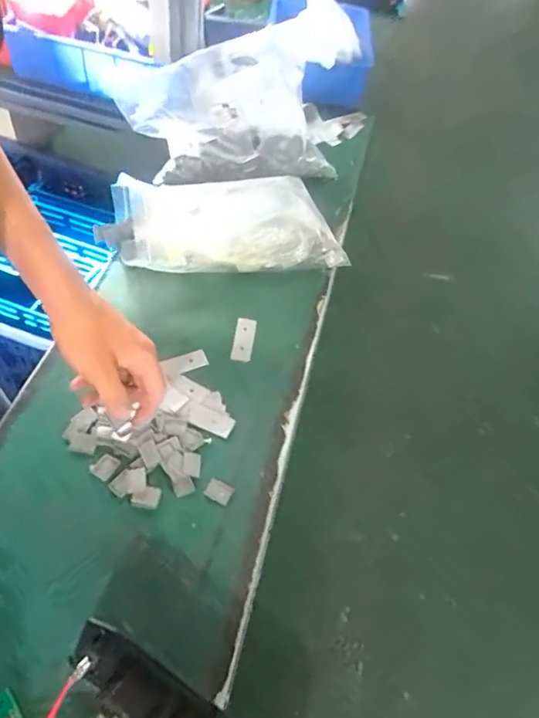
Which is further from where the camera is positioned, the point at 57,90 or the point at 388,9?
the point at 388,9

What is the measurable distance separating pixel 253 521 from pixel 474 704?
668mm

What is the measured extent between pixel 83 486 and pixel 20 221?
246mm

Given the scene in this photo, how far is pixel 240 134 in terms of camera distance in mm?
719

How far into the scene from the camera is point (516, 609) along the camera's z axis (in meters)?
0.774

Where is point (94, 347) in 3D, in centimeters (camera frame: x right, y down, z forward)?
(-14.4, -0.9, 41.8)

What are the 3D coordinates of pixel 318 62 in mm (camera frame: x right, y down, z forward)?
(83, -503, 863)

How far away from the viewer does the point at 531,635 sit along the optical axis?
0.767m

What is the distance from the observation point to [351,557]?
0.921 meters

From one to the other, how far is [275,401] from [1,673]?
1.099ft

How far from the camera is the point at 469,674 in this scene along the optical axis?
0.844 metres

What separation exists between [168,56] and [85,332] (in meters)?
0.573

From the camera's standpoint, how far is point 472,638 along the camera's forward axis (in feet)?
2.723

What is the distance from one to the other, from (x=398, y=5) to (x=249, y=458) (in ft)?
4.073

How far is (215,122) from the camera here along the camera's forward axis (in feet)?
2.282

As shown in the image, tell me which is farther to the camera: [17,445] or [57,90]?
[57,90]

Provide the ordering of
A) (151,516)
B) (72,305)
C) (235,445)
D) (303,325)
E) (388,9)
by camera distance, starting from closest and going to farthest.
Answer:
(72,305) < (151,516) < (235,445) < (303,325) < (388,9)

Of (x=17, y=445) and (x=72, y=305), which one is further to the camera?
(x=17, y=445)

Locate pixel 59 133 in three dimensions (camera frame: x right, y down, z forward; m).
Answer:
(-0.391, -0.419, 0.948)

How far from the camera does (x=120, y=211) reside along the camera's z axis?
0.664 m

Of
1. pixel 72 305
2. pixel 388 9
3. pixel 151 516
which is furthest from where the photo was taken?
pixel 388 9

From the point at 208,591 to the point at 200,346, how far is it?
27.9cm

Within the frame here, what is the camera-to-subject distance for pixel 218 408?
545 mm
